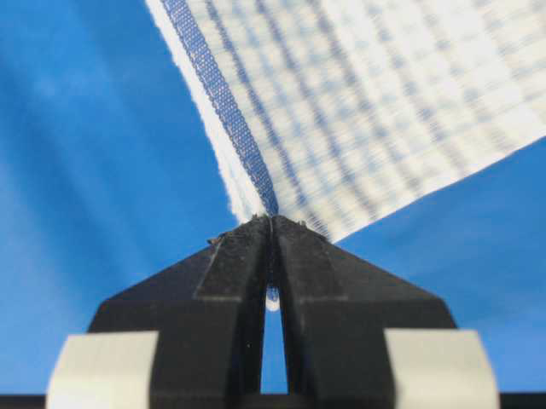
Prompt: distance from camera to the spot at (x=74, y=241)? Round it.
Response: 10 inches.

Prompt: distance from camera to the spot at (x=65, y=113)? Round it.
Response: 10 inches.

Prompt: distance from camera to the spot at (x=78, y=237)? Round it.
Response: 10 inches.

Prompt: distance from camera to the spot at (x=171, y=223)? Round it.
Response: 10 inches.

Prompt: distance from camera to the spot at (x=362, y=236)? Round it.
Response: 10 inches.

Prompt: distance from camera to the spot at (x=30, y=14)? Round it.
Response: 10 inches.

